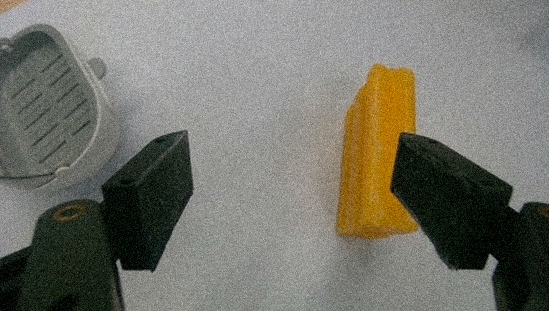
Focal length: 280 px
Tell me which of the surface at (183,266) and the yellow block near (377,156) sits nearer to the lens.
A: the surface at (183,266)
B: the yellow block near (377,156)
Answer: B
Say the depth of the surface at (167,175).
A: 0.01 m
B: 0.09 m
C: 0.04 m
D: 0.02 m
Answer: B
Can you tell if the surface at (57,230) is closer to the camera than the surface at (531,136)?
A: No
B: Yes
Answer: B
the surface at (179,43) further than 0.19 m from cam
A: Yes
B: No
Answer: A
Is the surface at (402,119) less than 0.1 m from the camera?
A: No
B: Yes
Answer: A
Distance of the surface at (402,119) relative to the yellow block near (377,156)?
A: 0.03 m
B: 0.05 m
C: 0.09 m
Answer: A
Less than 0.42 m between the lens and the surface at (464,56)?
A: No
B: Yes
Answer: B
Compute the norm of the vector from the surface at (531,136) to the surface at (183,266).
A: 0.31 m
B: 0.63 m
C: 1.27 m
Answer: A
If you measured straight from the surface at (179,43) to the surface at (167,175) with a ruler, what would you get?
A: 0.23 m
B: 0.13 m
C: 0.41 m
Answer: A
